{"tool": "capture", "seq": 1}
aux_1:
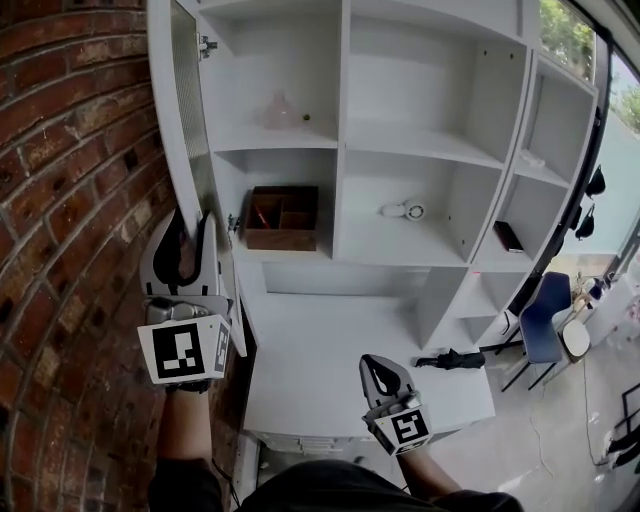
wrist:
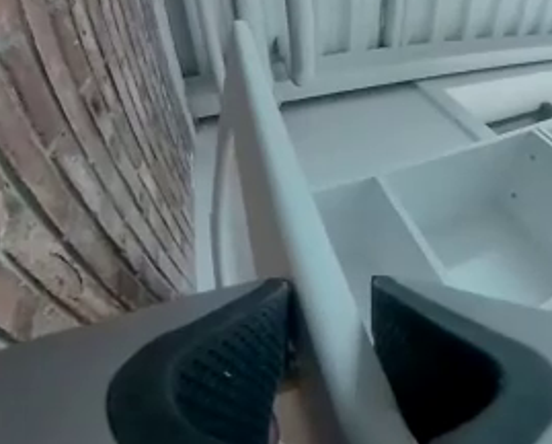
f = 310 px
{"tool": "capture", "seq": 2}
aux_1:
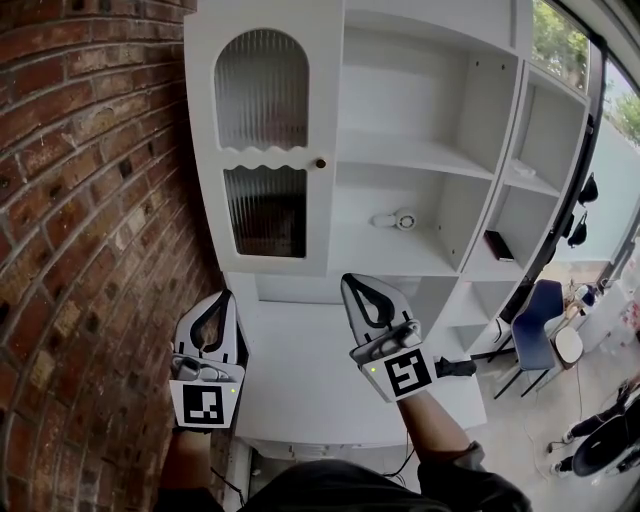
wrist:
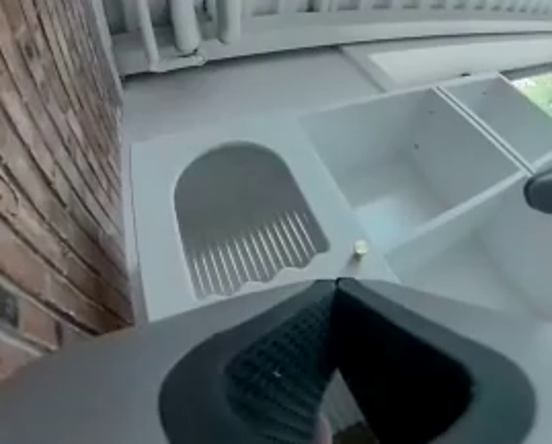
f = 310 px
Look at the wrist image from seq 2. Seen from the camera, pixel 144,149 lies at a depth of 51.4 cm.
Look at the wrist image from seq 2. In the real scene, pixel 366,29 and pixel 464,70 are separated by 94.2 cm, point to point.
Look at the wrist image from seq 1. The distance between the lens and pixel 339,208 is 54.6 cm.
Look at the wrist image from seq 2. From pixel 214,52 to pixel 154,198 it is 99.7 cm.
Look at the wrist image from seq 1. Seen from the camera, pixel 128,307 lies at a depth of 42.6 cm.
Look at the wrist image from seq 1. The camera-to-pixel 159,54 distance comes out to 77.6 cm.
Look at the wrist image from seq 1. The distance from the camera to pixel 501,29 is 130.3 cm.
